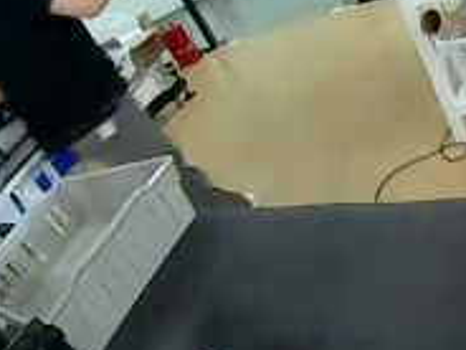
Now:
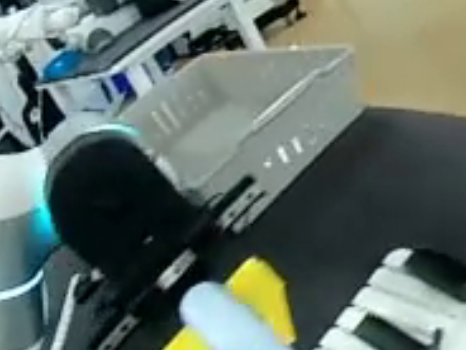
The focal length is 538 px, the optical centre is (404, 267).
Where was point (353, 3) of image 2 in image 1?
[239, 73]
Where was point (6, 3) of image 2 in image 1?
out of view
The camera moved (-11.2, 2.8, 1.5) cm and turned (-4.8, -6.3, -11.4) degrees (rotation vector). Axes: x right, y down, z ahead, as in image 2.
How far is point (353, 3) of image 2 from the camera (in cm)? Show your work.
In image 1: (239, 73)
Lens distortion: too large to triangulate
Depth ≈ 330.4 cm
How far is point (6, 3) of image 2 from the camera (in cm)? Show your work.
In image 1: out of view, so can't triangulate
Depth ≈ 228.9 cm
